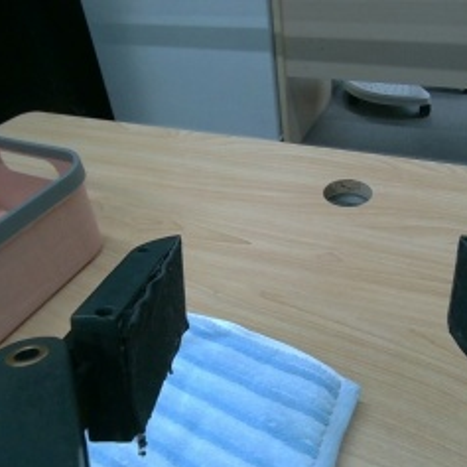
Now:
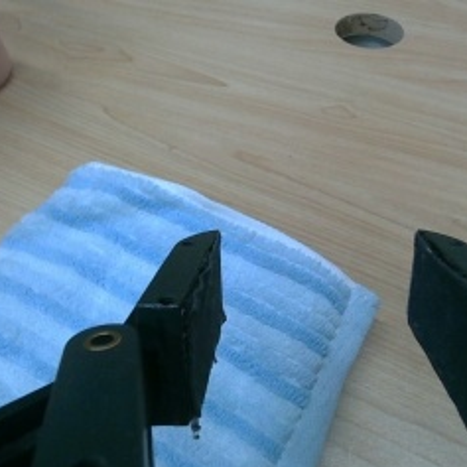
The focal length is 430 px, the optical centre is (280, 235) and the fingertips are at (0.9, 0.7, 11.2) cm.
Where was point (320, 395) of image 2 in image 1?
[325, 449]
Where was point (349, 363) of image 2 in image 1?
[344, 429]
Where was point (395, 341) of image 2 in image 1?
[374, 416]
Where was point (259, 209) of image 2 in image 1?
[279, 332]
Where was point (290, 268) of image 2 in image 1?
[302, 371]
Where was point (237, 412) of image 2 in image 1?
[275, 464]
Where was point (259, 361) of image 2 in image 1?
[286, 431]
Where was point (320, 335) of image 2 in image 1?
[322, 412]
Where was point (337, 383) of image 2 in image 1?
[336, 442]
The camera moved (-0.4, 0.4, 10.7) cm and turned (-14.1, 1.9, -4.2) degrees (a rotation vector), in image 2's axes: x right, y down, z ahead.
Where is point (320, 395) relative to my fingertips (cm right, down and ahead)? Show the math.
In image 1: (325, 449)
Lens distortion: small
With the camera's turn undone = (325, 449) rotated by (14.1, -1.9, 4.2) degrees = (297, 331)
Disparity in y = 331 - 395 = -64 px
Pixels from centre = 331 - 235 = 96 px
Depth = (focal length * move down - pixels from centre * move ahead) / disparity = (430 * 0.4 - 96 * 10.7) / (-64) = (172 - 1027.2) / (-64) = -855.2 / (-64) = 13.4 cm
Right of the camera = (x - centre x) * depth / focal length = (320 - 280) * 13.4 / 430 = 1.2 cm
Down from the camera = (y - centre y) * depth / focal length = (395 - 235) * 13.4 / 430 = 5.0 cm
Offset = (right, down, depth) - fingertips = (1.2, 5.0, 13.4) - (0.9, 0.7, 11.2) = (0.3, 4.3, 2.2) cm
Is that point where the fingertips would close? no
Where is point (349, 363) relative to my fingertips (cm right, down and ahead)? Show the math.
In image 1: (344, 429)
Lens distortion: small
With the camera's turn undone = (344, 429) rotated by (14.1, -1.9, 4.2) degrees = (316, 315)
Disparity in y = 315 - 363 = -48 px
Pixels from centre = 315 - 235 = 80 px
Depth = (focal length * move down - pixels from centre * move ahead) / disparity = (430 * 0.4 - 80 * 10.7) / (-48) = (172 - 856) / (-48) = -684 / (-48) = 14.2 cm
Right of the camera = (x - centre x) * depth / focal length = (349 - 280) * 14.2 / 430 = 2.3 cm
Down from the camera = (y - centre y) * depth / focal length = (363 - 235) * 14.2 / 430 = 4.2 cm
Offset = (right, down, depth) - fingertips = (2.3, 4.2, 14.2) - (0.9, 0.7, 11.2) = (1.4, 3.5, 3.0) cm
Is that point where the fingertips would close? no
